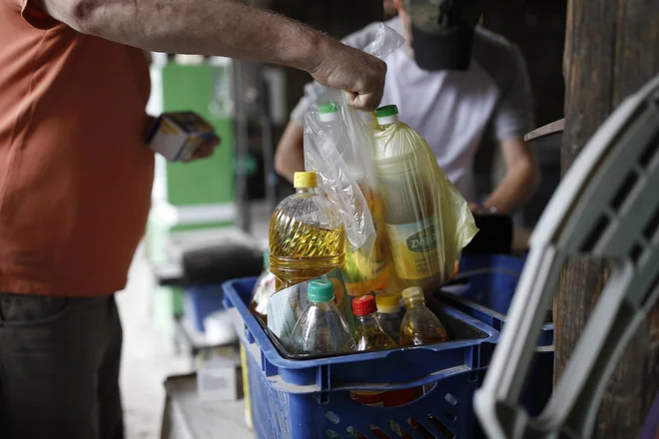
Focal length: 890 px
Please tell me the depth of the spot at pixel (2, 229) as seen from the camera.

around 117.4cm

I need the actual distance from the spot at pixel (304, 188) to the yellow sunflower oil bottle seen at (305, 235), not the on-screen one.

around 6.2cm

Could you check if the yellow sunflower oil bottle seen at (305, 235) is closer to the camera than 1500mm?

yes

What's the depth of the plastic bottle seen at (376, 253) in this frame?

around 110.1cm

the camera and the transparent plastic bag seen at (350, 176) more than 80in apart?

no

